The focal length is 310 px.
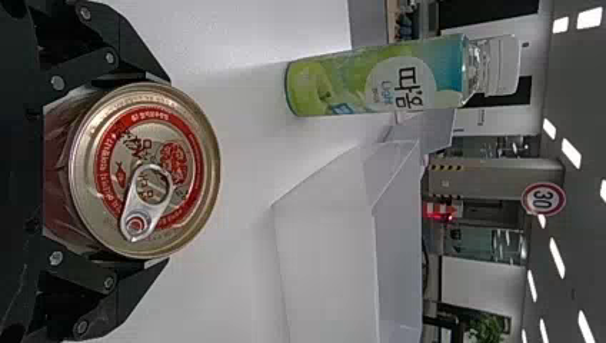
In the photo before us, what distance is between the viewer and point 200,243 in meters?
0.20
